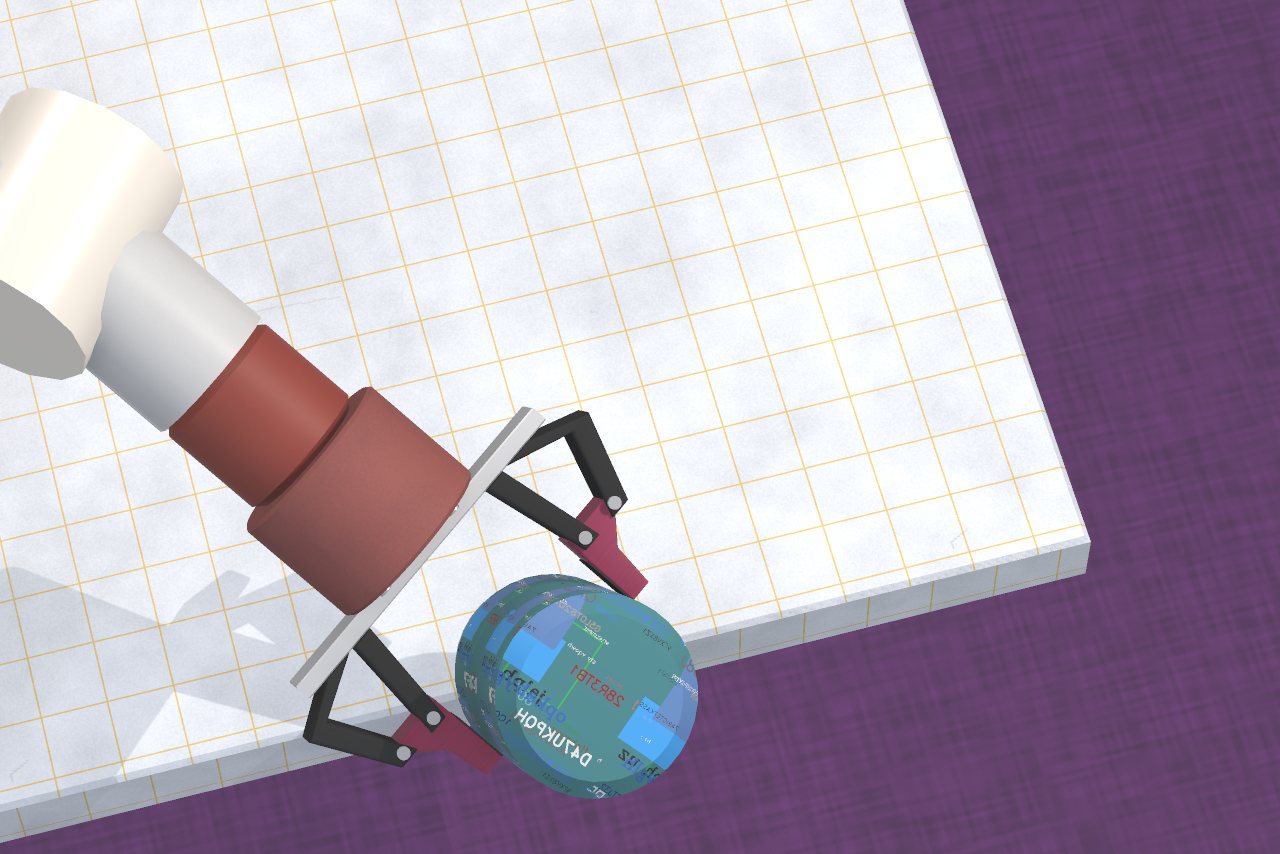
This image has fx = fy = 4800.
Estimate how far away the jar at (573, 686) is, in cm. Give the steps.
Real size ≈ 6.4 cm
Opposite edges: (525, 771), (626, 596)
Size in pixels = √((626 - 525)² + (771 - 596)²) = 202 px
Distance from the camera = focal length × real size / size in pixels = 4800 × 6.4 / 202 = 152.1 cm
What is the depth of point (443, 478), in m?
1.557
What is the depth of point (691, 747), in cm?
242.4
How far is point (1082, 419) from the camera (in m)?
2.507
